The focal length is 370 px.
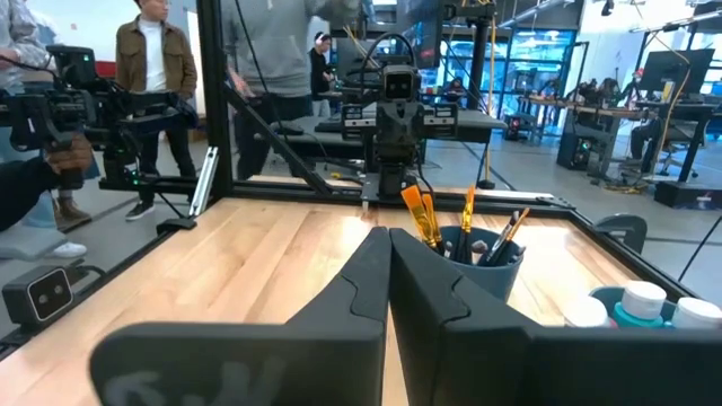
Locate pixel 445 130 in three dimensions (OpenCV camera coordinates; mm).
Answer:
(138, -119, 581)

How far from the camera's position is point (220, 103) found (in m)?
0.711

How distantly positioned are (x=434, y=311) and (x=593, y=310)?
246 mm

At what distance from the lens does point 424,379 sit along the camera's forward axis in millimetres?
69

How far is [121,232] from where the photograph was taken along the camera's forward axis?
8.079 feet

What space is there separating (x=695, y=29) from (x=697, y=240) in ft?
8.815

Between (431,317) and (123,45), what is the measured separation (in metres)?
2.886

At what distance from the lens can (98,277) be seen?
0.469 m

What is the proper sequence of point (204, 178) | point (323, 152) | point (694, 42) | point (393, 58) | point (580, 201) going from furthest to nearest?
point (694, 42)
point (580, 201)
point (323, 152)
point (204, 178)
point (393, 58)

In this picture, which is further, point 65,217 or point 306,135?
point 65,217

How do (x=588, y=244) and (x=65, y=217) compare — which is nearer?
(x=588, y=244)

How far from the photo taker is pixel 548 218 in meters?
0.736

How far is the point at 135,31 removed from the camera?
227.7 centimetres

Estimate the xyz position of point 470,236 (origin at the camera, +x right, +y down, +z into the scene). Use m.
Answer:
(0.107, 0.030, 0.346)

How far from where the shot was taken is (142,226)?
2.575 metres

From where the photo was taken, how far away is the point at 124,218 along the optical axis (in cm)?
268.7

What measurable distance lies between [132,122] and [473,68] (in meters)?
1.204

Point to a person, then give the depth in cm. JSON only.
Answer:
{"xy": [158, 68], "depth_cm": 230.9}
